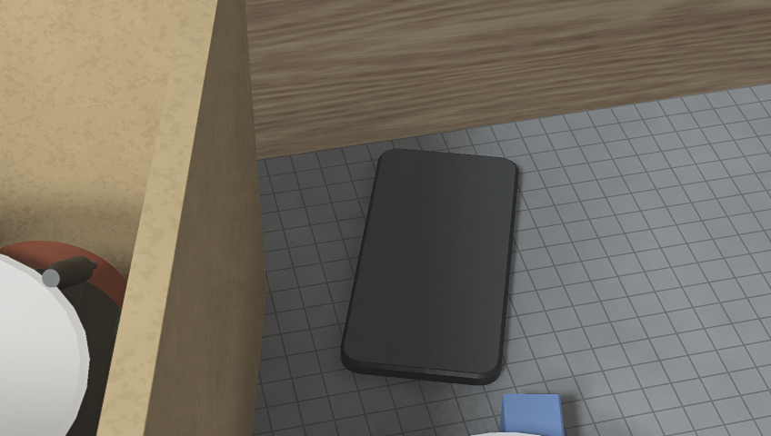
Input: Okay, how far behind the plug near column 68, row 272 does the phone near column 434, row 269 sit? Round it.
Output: around 19 centimetres
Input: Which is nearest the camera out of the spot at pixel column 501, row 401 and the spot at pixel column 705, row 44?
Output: the spot at pixel column 501, row 401
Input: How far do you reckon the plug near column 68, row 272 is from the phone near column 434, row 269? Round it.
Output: around 23 centimetres
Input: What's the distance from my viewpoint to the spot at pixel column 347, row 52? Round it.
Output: around 193 centimetres
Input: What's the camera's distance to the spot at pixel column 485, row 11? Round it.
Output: around 200 centimetres
